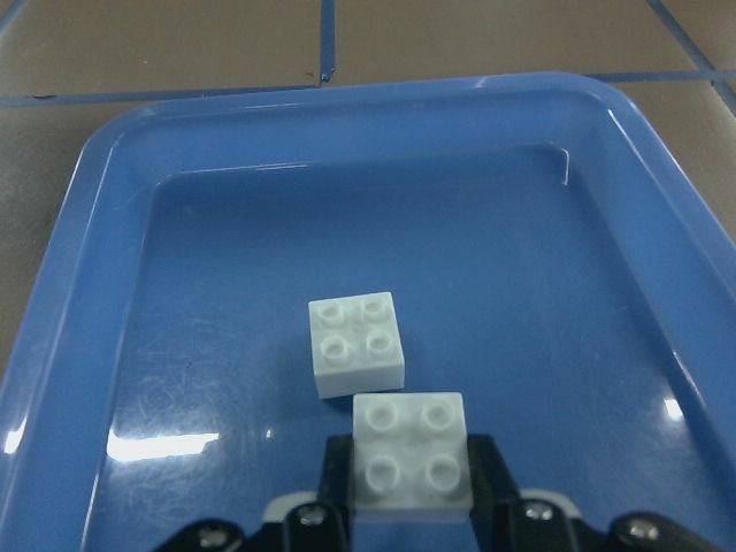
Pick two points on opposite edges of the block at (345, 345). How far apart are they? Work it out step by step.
Real size ≈ 3.2 cm
Edge pixels: (311, 350), (399, 339)
Size in the image = √((399 - 311)² + (350 - 339)²) = 89 px
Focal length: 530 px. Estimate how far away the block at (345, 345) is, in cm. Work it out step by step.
Distance from the camera = focal length · real size / size in the image = 530 · 3.2 / 89 = 19.1 cm
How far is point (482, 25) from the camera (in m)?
0.375
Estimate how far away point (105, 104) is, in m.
0.325
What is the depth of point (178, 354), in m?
0.214
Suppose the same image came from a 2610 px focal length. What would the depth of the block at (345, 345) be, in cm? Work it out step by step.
Distance from the camera = focal length · real size / size in the image = 2610 · 3.2 / 89 = 93.8 cm
